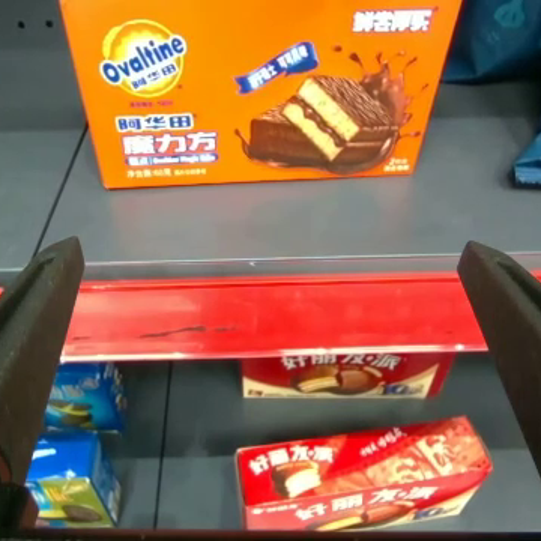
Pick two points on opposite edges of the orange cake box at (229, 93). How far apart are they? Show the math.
Real span ≈ 17.7 cm
Opposite edges: (81, 93), (435, 93)
Span in the image = 435 - 81 = 354 px
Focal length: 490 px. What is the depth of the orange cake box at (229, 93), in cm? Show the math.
Depth = focal length · real span / span in the image = 490 · 17.7 / 354 = 24.5 cm
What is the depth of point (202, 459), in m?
0.587
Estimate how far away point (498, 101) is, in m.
0.347
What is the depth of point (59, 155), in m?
0.312
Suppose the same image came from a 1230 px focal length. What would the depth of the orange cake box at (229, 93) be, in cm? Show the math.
Depth = focal length · real span / span in the image = 1230 · 17.7 / 354 = 61.5 cm
